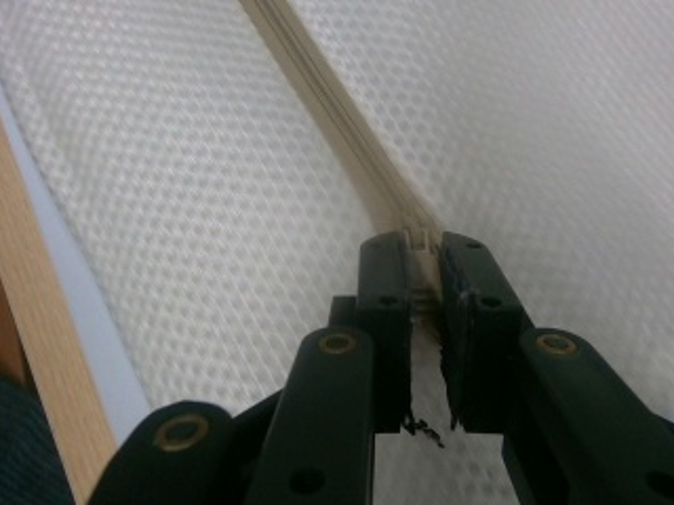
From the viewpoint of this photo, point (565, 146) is 14 centimetres away.
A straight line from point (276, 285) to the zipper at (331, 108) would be 5 centimetres long.
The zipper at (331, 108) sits 12 centimetres from the camera.
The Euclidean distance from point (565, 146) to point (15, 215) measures 17 centimetres.
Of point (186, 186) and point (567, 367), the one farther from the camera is point (186, 186).
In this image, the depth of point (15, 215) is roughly 14 centimetres.
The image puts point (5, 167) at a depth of 15 centimetres.
